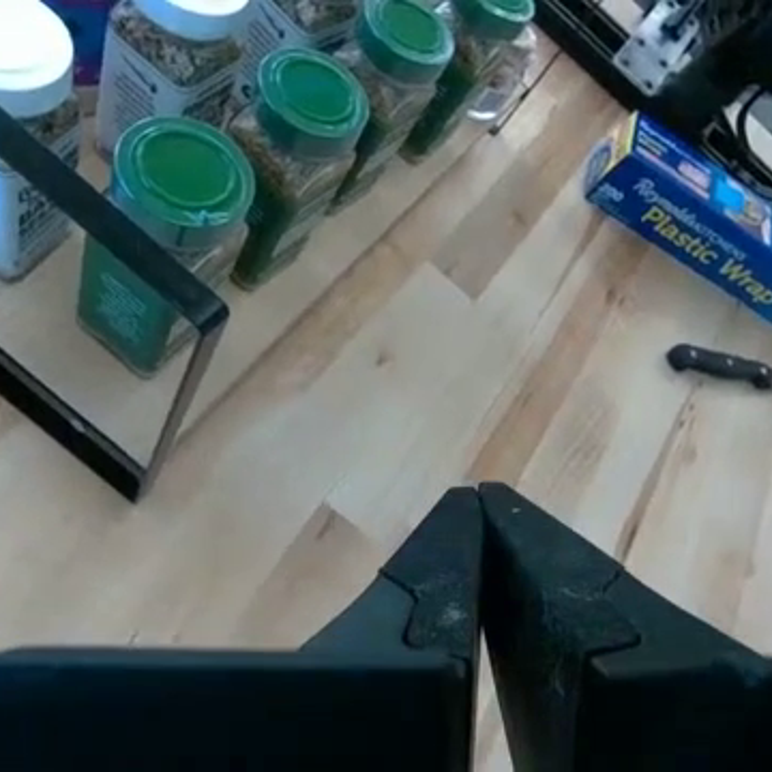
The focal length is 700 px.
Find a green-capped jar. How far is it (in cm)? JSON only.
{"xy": [179, 168], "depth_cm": 22.6}
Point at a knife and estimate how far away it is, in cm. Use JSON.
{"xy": [689, 357], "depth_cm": 53.0}
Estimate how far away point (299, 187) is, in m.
0.285
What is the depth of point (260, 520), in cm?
34.4
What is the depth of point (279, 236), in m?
0.312
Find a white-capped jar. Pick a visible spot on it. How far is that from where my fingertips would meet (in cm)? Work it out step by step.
Where the fingertips would meet: at (469, 513), depth ≈ 11.0 cm
White-capped jar: at (174, 54), depth ≈ 26.9 cm
Ahead = object depth - fingertip depth = 26.9 - 11.0 = 15.9 cm
Right of the fingertips ≈ -10.0 cm
Down from the fingertips ≈ -15.0 cm
Total distance = √(ahead² + right² + down²) = √(15.9² + (-10.0)² + (-15.0)²) = 24.0 cm
